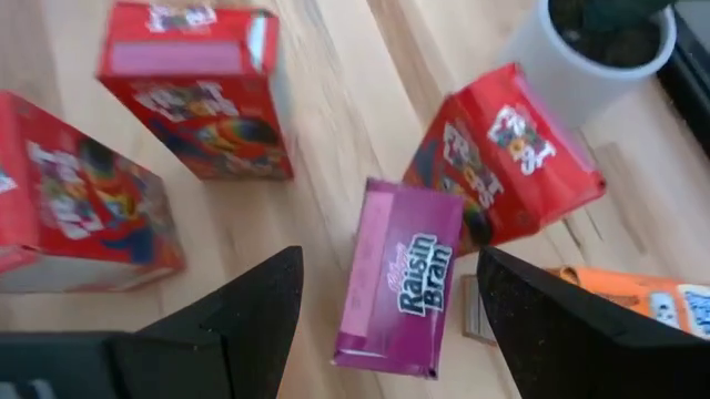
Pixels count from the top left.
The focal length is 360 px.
Would the red cereal box at pixel (x=496, y=156) remain out ahead of the end effector after it moves 3.4 in forward? Return JSON.

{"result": false}

Horizontal and vertical move so the jaws point at the red cereal box at pixel (x=496, y=156) in inches? Return JSON. Count right and down as positive.

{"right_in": 1.9, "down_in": -0.8}

Along the hand's up/down axis, how far is the magenta box at pixel (x=391, y=333) from the gripper's pointing line in inches? Return JSON. Positive means down.

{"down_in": 1.1}

